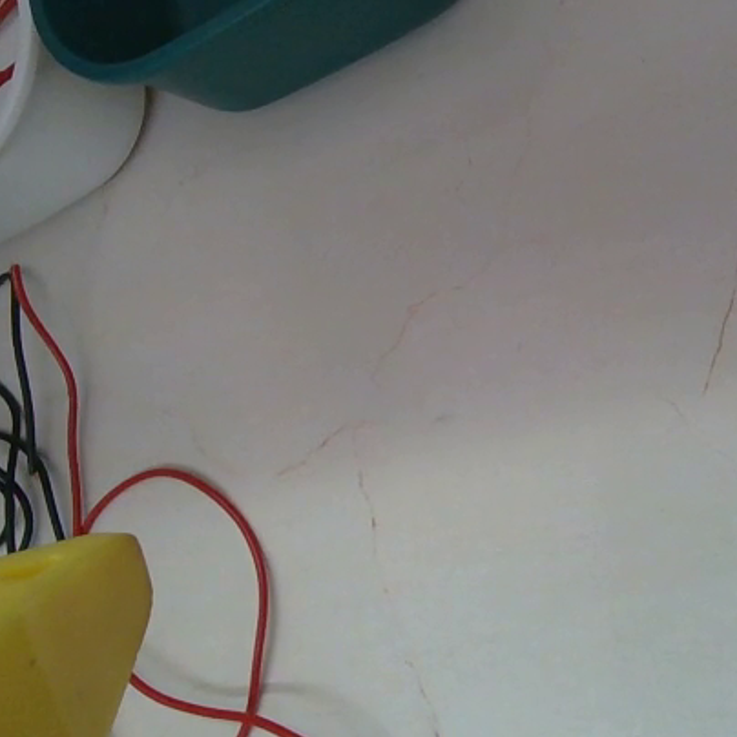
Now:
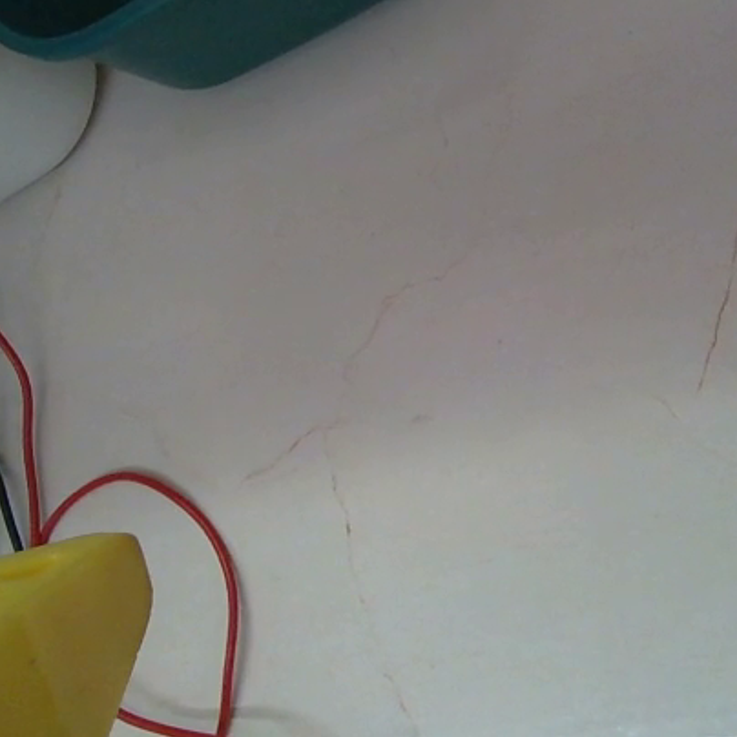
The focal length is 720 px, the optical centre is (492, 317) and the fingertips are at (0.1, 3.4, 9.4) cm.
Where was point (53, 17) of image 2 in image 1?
[113, 45]
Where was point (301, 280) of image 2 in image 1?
[333, 288]
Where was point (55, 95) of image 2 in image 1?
[109, 116]
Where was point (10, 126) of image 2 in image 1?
[67, 144]
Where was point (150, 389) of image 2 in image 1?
[189, 390]
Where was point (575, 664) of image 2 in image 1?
[586, 652]
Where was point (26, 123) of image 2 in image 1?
[82, 141]
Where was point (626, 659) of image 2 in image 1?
[635, 647]
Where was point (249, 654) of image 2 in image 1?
[277, 640]
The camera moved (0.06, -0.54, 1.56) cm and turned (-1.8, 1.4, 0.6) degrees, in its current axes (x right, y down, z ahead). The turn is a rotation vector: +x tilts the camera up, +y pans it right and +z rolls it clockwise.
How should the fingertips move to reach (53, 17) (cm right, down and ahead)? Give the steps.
Match in image 1: (113, 45)
Lens distortion: small
With the camera's turn undone = (113, 45) rotated by (1.8, -1.4, -0.6) degrees = (82, 19)
Parallax in x = 82 - 53 = 29 px
Pixels from centre = 82 - 492 = -410 px
Depth = (focal length · move right - pixels from centre · move ahead) / parallax = (720 · 0.06 - (-410) · 1.56) / 29 = (43.2 - (-639.6)) / 29 = 682.8 / 29 = 23.5 cm
Right of the camera ≈ -14.5 cm
Down from the camera ≈ -10.0 cm
From the fingertips = (right, down, depth) - fingertips = (-14.5, -10.0, 23.5) - (0.1, 3.4, 9.4) = (-14.6, -13.4, 14.1) cm
Would closing now pinch that exact spot? no
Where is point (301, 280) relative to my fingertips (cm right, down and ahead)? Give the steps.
Match in image 1: (333, 288)
Lens distortion: small
With the camera's turn undone = (333, 288) rotated by (1.8, -1.4, -0.6) degrees = (314, 267)
Parallax in x = 314 - 301 = 13 px
Pixels from centre = 314 - 492 = -178 px
Depth = (focal length · move right - pixels from centre · move ahead) / parallax = (720 · 0.06 - (-178) · 1.56) / 13 = (43.2 - (-277.68)) / 13 = 320.88 / 13 = 24.7 cm
Right of the camera = (x - centre x) · depth / focal length = (301 - 492) · 24.7 / 720 = -6.6 cm
Down from the camera = (y - centre y) · depth / focal length = (280 - 317) · 24.7 / 720 = -1.3 cm
From the fingertips = (right, down, depth) - fingertips = (-6.6, -1.3, 24.7) - (0.1, 3.4, 9.4) = (-6.7, -4.7, 15.3) cm
Would closing now pinch that exact spot? no
